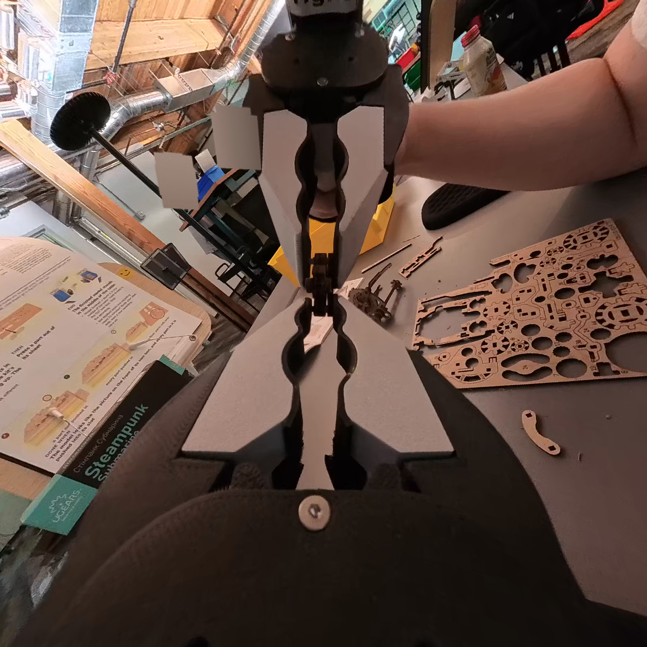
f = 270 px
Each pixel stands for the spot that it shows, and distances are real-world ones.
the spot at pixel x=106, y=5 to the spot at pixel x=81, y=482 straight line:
5.27 m
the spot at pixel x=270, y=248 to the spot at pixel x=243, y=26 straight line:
4.98 m
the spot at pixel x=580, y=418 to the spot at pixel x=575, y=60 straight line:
3.34 m
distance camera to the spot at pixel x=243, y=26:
4.87 m
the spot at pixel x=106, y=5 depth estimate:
3.12 m
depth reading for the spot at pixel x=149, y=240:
2.80 m
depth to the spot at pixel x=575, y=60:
2.09 m
